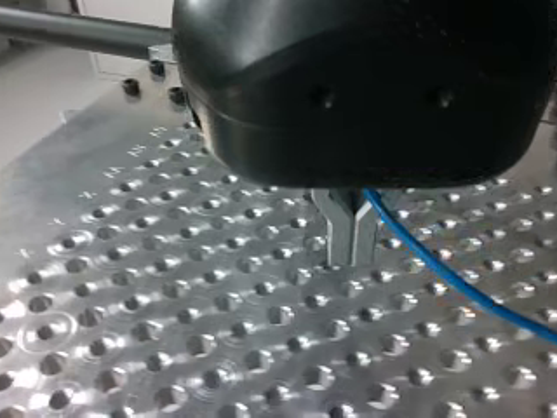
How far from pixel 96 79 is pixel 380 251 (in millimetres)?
1903

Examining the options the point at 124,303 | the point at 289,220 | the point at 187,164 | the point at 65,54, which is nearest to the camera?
the point at 124,303

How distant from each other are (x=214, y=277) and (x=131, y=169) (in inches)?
3.37

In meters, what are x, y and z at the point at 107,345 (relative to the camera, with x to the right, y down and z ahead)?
(-0.056, 0.045, 0.178)

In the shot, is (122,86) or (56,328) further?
(122,86)

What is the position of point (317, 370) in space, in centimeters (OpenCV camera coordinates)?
(1.3, 5.2, 16.8)

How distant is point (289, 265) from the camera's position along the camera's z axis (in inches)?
8.11

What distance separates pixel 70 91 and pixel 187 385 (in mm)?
1863

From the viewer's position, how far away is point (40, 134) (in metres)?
1.633

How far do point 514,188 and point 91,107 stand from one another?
23.1cm

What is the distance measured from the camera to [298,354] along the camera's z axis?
17.3 cm

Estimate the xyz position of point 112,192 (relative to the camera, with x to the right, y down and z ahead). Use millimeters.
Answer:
(-75, -7, 246)

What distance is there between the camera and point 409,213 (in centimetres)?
23.0

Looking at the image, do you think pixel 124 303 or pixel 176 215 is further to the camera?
pixel 176 215

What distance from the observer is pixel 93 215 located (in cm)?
23.2

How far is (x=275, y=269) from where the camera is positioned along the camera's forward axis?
204 mm

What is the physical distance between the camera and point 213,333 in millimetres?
181

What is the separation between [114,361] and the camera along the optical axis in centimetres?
17.3

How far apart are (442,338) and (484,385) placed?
0.020m

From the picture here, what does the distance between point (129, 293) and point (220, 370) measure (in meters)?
0.049

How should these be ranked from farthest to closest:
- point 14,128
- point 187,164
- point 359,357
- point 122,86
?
point 14,128
point 122,86
point 187,164
point 359,357

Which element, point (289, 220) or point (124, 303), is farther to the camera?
point (289, 220)

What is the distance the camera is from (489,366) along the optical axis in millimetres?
168
